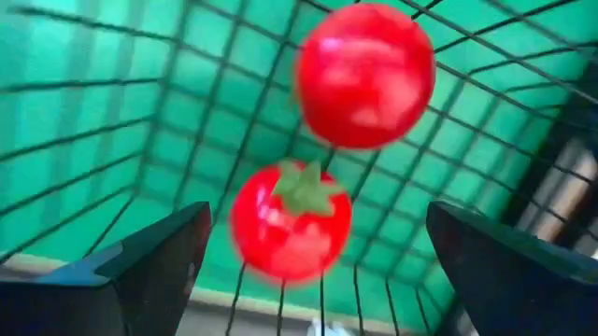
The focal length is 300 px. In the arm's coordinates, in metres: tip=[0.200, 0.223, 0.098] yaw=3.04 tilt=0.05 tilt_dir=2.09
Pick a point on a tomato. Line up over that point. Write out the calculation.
Tomato: at (364, 78)
Where the gripper would land: (309, 132)
Gap right in the picture ≈ 0.018 m
Gap up in the picture ≈ 0.045 m
Picture right, in the arm's axes = (cos(yaw), sin(yaw)) = (cos(3.04), sin(3.04)) = (-0.995, 0.101)
Picture up, in the arm's axes = (-sin(yaw), cos(yaw)) = (-0.101, -0.995)
Move = gap right × picture right + gap up × picture up = 0.018 × (-0.995, 0.101) + 0.045 × (-0.101, -0.995) = (-0.022, -0.043) m
New position = tip + move = (0.200, 0.223) + (-0.022, -0.043) = (0.178, 0.180) m
Length of the move = √((-0.022)² + (-0.043)²) = 0.048 m
Lined up before the move (within 0.02 m)? 0.048 ≥ 0.02, so no
